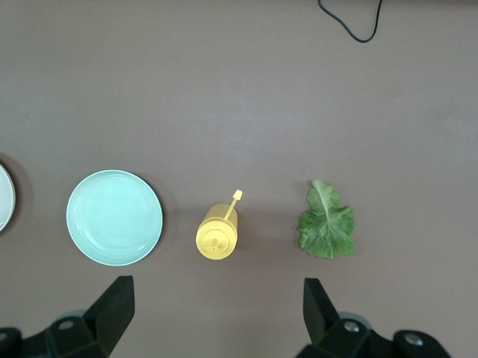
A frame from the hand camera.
Is the lettuce leaf on the left or right of the gripper as seen in the photo?
(A) right
(B) left

A

Is the yellow squeeze bottle on the left or right of the gripper as seen in the photo?
(A) left
(B) right

A

how far forward must the claw go to be level with the lettuce leaf
(A) 40 centimeters
(B) 17 centimeters
(C) 26 centimeters
(D) 61 centimeters

A

By how much should the gripper move forward to bring its tips level with the yellow squeeze bottle?
(A) 26 centimeters
(B) 15 centimeters

A

